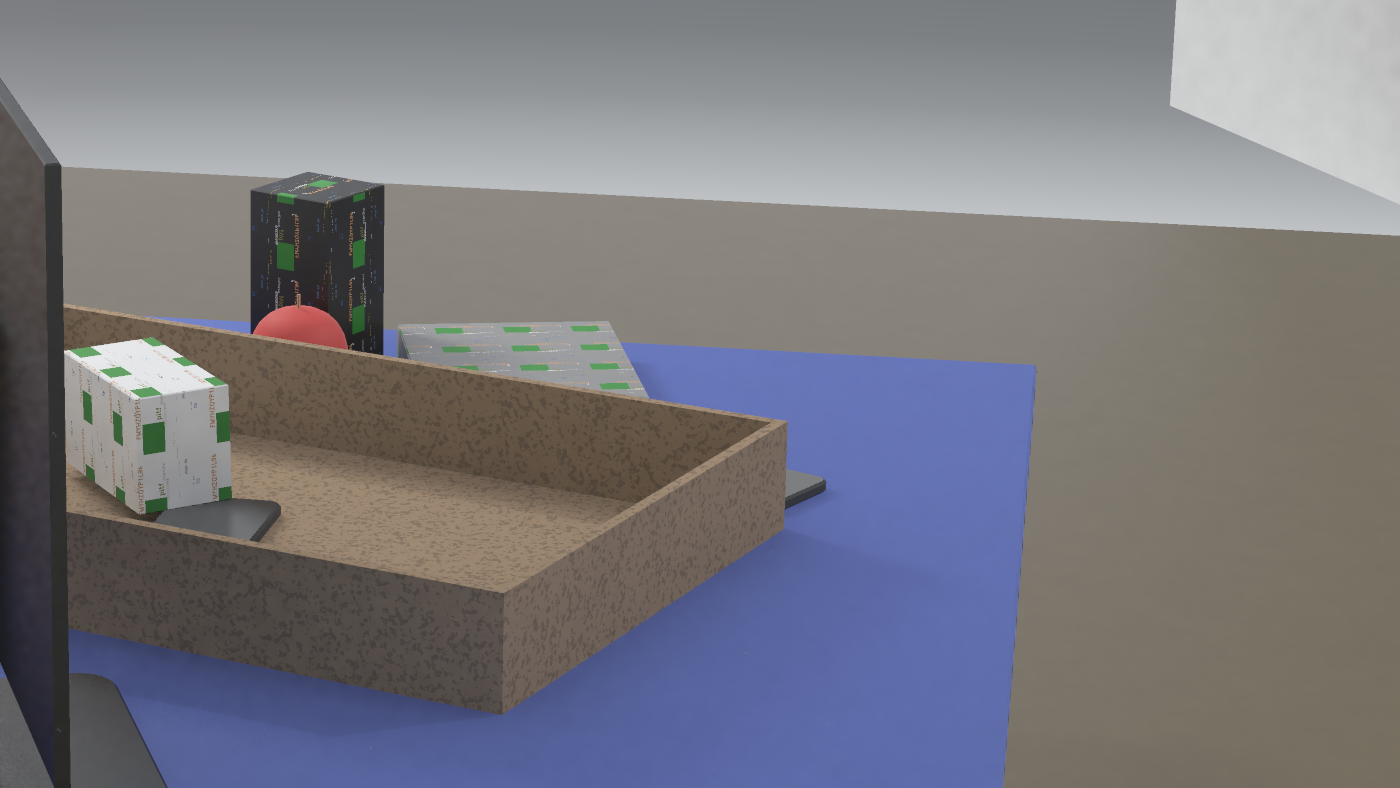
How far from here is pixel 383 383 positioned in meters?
2.858

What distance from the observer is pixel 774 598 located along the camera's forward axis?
2.624 m

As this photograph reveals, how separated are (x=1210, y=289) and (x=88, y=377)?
4.317m

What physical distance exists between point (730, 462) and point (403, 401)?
0.298 metres

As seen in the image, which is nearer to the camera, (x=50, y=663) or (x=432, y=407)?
(x=50, y=663)

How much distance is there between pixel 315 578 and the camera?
2445mm

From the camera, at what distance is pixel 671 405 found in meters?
2.766

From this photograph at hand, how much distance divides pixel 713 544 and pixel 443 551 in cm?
17.7

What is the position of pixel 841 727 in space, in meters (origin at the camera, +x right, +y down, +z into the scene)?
(0.082, 0.194, 2.408)

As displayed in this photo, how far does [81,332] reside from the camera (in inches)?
116.45

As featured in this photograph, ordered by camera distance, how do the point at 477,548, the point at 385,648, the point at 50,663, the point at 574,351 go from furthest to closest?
1. the point at 574,351
2. the point at 477,548
3. the point at 385,648
4. the point at 50,663

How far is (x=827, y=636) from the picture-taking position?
8.393 feet

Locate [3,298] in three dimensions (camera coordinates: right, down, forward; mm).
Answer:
(-358, -49, 2130)

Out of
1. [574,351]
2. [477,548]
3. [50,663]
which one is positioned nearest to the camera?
[50,663]

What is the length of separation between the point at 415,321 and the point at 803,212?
1015 mm

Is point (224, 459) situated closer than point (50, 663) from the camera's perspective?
No

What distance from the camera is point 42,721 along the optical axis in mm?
2083

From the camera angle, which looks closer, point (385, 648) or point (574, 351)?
point (385, 648)

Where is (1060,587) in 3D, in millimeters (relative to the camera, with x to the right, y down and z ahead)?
(470, 252, 5398)

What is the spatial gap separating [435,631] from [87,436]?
1.493 ft

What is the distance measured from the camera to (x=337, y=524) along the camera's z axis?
2732 mm

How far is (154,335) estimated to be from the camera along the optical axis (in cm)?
293.1

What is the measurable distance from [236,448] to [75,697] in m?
0.516
